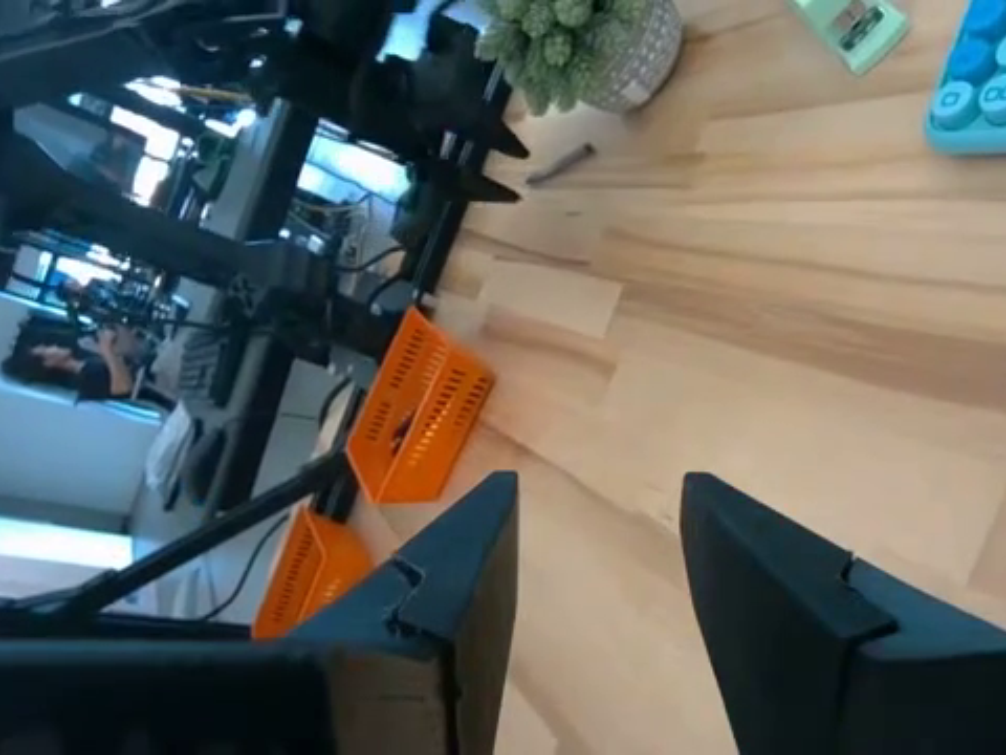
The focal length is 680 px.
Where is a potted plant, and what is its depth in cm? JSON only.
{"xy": [583, 51], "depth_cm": 45.4}
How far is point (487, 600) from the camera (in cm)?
7.4
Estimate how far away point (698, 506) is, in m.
0.10
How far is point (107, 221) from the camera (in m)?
0.57
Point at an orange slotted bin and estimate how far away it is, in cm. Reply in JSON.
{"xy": [336, 567], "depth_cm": 62.7}
